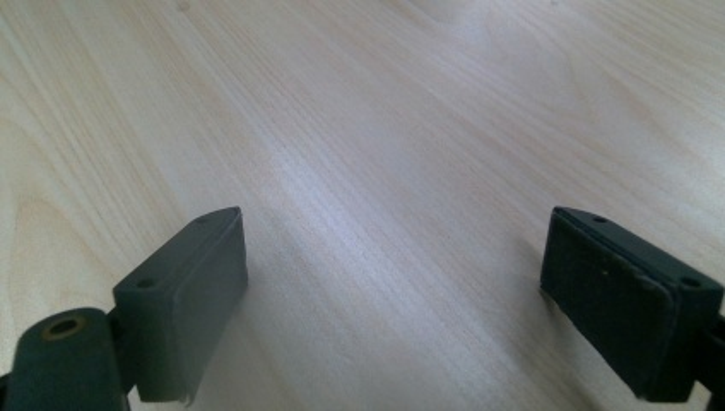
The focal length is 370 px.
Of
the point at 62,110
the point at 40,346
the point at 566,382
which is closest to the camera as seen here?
the point at 40,346

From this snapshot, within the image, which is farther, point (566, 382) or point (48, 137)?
point (48, 137)

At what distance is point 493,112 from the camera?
5.17 inches

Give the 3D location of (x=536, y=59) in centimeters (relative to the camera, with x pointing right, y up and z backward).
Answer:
(6.8, 5.7, -14.4)

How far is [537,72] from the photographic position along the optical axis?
0.462ft

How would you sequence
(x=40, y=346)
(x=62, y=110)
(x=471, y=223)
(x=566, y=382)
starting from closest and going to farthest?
(x=40, y=346), (x=566, y=382), (x=471, y=223), (x=62, y=110)

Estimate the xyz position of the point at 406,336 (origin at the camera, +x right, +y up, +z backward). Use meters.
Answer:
(0.011, -0.034, -0.096)

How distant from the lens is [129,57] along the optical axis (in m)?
0.147

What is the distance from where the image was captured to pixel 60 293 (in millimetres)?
101

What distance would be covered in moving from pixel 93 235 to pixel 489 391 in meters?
0.118

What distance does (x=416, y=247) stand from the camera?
0.108 m

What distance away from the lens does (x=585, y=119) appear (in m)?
0.130

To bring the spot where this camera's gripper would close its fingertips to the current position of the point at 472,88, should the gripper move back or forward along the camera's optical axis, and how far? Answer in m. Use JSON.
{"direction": "forward", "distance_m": 0.025}

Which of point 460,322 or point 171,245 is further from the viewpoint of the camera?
point 460,322

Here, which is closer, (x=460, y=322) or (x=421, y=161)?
(x=460, y=322)

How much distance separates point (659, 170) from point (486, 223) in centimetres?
6.2

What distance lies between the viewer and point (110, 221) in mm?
112

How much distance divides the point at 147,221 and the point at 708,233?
0.167m

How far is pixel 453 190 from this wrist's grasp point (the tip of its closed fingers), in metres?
0.023

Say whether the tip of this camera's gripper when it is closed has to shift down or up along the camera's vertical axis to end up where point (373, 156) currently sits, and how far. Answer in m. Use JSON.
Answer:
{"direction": "up", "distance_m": 0.022}

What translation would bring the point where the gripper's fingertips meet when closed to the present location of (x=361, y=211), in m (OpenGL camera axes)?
(-0.009, 0.005, -0.001)

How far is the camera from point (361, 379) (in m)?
0.091

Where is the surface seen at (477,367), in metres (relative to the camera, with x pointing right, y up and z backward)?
(0.029, -0.040, -0.092)

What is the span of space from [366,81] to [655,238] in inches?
4.17

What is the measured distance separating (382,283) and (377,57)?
3.55 inches

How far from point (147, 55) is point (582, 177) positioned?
0.167 meters

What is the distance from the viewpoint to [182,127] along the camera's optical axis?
0.129 metres
